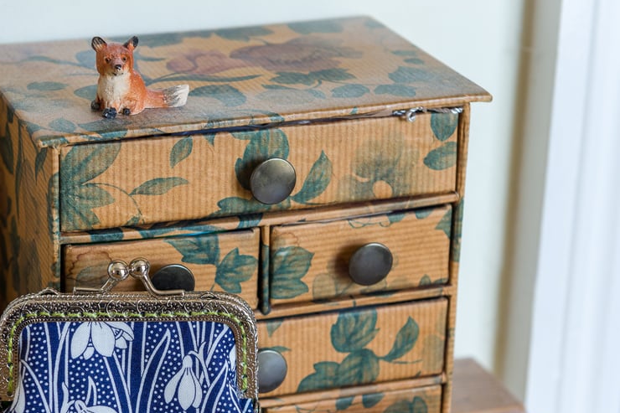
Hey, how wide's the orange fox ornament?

roughly 35 millimeters

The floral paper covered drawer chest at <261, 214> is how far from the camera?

roughly 611 millimeters

